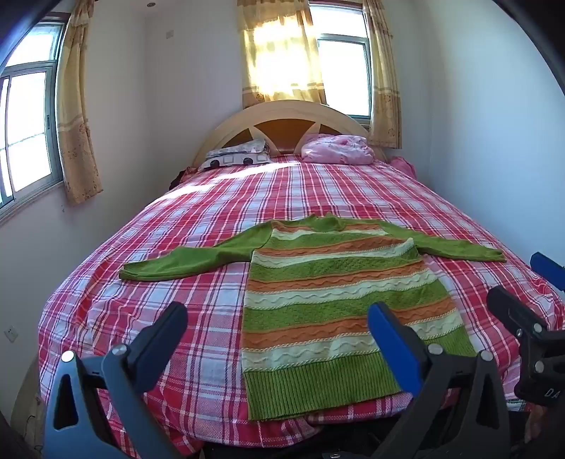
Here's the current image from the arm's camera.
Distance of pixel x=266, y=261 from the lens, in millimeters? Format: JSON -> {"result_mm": 484}
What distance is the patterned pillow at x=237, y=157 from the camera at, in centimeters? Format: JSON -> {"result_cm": 164.0}
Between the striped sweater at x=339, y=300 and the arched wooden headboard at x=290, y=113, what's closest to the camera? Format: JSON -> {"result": "striped sweater"}
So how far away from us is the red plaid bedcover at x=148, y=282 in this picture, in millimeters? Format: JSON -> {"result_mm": 446}
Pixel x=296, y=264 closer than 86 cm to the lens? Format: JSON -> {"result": true}
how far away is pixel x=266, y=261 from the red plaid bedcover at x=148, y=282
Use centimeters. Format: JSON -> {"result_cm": 29.1}
